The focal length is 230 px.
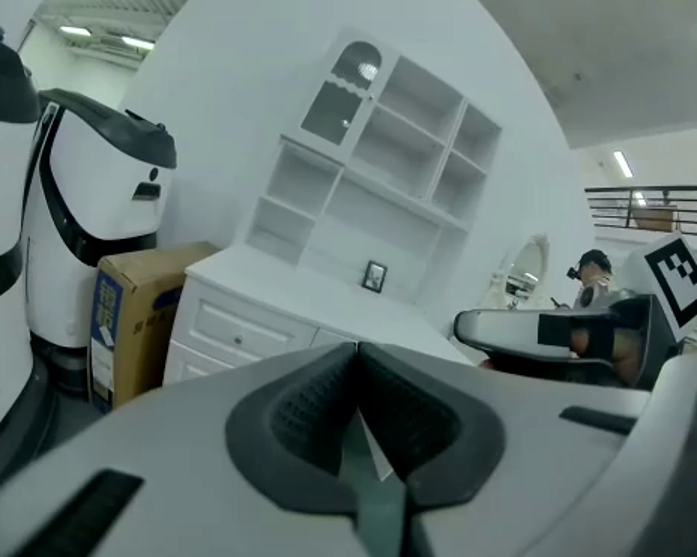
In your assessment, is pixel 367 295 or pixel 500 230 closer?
pixel 367 295

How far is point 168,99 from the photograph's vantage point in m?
0.838

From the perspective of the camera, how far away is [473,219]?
3.490 ft

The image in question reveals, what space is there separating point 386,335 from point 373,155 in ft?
3.033

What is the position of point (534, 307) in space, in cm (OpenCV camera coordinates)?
(154.9, 30.5, 162.3)

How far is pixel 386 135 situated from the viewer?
1.073 meters

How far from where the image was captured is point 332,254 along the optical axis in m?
1.234

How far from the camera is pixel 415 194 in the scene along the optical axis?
1083mm

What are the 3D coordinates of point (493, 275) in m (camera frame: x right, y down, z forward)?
(1.049, 0.011, 1.494)

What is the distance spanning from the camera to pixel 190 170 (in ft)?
3.239

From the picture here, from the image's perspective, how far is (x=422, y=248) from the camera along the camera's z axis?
1329 mm

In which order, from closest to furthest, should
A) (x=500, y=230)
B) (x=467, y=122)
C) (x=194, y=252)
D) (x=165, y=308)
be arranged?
(x=165, y=308), (x=194, y=252), (x=467, y=122), (x=500, y=230)

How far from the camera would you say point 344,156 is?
857mm

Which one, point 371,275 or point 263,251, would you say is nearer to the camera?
point 263,251

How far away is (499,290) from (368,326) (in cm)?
123.9

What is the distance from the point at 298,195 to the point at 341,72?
24.97 inches

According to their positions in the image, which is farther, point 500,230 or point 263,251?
point 500,230

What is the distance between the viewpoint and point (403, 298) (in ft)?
4.517

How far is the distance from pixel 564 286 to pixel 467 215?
5.290ft

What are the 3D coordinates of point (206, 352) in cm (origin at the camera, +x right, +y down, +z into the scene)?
(-42.4, 23.5, 63.2)

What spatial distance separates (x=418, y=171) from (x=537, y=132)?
4.180ft

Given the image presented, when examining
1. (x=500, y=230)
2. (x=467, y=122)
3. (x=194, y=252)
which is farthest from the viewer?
(x=500, y=230)

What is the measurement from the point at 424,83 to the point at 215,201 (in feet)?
4.263
